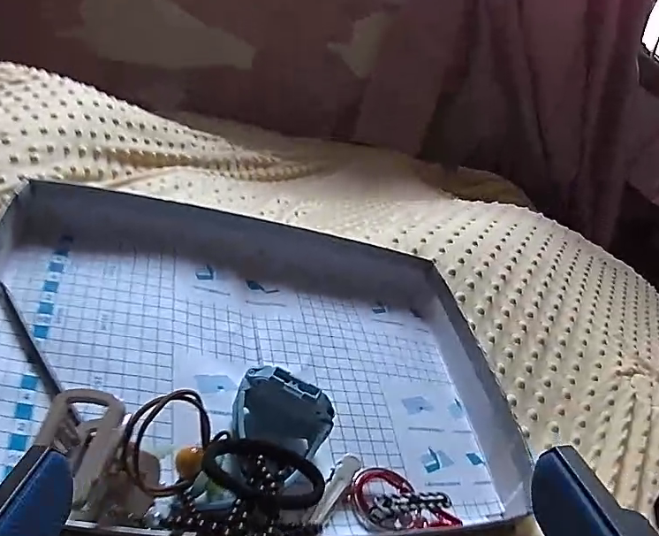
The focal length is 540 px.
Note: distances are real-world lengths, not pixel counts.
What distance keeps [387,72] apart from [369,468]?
0.907 m

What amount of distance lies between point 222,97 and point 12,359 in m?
0.904

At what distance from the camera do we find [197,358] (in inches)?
12.85

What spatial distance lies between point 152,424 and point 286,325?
0.451 ft

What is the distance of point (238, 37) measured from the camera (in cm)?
102.3

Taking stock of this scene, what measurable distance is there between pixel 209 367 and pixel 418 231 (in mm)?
301

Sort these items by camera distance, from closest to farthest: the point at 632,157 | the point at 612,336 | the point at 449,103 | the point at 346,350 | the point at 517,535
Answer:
the point at 517,535 < the point at 346,350 < the point at 612,336 < the point at 449,103 < the point at 632,157

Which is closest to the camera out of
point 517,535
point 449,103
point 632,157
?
point 517,535

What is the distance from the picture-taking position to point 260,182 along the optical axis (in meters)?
0.763

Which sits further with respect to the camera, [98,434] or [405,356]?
[405,356]

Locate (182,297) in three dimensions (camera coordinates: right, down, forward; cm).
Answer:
(-10.0, 2.0, 36.0)

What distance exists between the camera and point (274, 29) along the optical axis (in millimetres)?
1026

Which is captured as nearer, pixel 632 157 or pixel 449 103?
pixel 449 103

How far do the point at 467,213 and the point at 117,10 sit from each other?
0.814 m

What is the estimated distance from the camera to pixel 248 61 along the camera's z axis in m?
1.047

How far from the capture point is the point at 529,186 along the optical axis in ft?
3.819

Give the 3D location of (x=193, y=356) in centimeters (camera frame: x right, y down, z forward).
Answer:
(-8.4, 5.5, 32.5)

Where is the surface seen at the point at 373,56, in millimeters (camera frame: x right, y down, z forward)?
(95, -444, 1077)

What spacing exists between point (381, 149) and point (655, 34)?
0.890 metres

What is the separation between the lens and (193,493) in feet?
0.765

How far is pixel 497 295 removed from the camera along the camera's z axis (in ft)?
1.662

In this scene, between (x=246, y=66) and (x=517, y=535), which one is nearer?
(x=517, y=535)

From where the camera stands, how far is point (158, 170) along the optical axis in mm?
580
